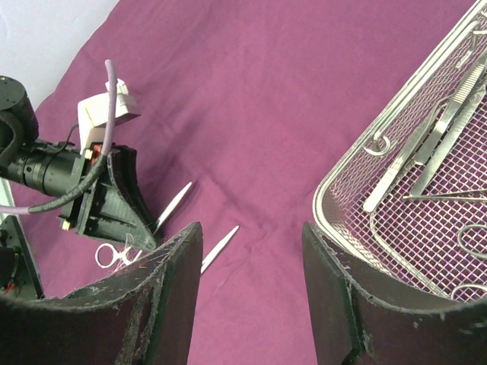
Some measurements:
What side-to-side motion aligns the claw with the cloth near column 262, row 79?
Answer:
right by 0.6 cm
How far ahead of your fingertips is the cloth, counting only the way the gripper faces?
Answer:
27.1 cm
